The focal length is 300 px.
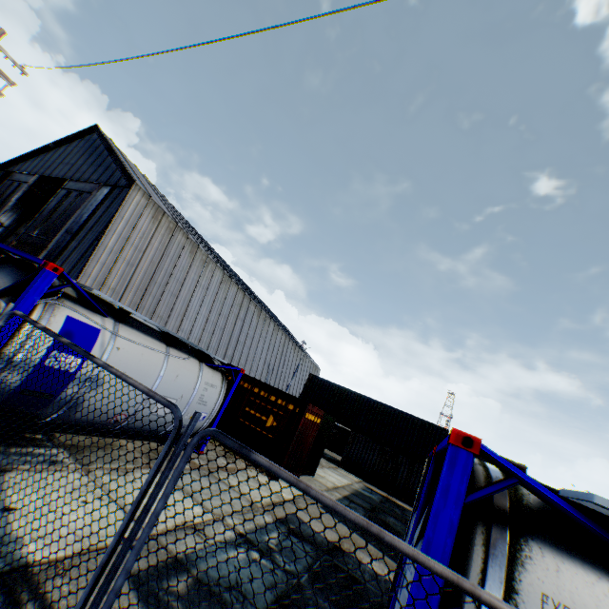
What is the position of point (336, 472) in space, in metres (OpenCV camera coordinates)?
(2.18, 11.47, 20.80)

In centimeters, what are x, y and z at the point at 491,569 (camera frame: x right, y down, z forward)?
(140, 198, 227)

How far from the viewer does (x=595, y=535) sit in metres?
2.29

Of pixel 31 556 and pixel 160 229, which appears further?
pixel 160 229

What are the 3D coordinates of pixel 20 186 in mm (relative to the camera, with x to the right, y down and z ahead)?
(-27139, -11319, 29094)

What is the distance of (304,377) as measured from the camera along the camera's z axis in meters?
52.8

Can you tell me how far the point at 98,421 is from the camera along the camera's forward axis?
22.7 ft

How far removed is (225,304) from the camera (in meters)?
30.9

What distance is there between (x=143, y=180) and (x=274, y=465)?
30.7 metres

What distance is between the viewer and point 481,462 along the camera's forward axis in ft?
10.8

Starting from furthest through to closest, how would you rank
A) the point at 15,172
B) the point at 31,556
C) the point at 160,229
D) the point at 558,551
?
the point at 15,172, the point at 160,229, the point at 31,556, the point at 558,551

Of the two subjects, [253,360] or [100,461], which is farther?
[253,360]

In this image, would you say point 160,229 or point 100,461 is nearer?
point 100,461

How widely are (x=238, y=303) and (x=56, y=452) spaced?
90.5 feet

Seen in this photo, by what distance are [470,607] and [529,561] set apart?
0.56 metres

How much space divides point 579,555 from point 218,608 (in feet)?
13.4

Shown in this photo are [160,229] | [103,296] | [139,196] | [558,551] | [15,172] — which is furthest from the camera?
[15,172]

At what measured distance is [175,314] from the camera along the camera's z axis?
81.6ft

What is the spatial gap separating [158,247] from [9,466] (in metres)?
20.5

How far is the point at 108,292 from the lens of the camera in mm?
19547

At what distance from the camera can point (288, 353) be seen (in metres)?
46.3

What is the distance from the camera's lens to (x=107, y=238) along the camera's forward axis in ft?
63.2

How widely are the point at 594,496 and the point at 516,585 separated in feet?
2.91
